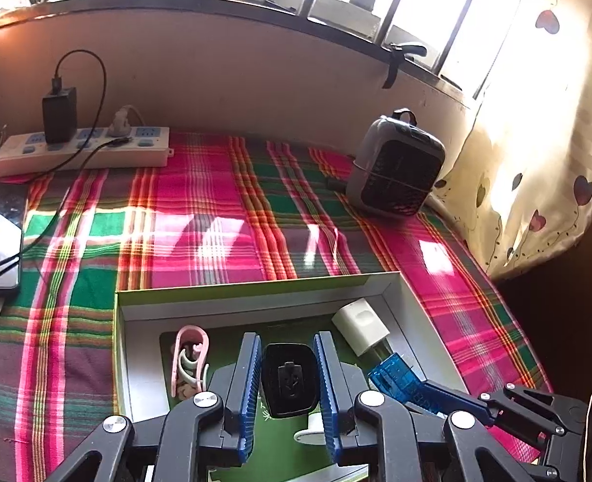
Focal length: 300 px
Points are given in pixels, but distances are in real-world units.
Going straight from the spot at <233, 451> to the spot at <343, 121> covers 21 inches.
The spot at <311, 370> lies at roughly 4 inches from the camera.
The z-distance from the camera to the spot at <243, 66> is 16 inches.
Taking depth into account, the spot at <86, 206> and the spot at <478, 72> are 29 inches apart.
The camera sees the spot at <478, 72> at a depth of 20 inches.
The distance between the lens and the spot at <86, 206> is 10 inches.
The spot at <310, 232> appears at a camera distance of 13 inches.
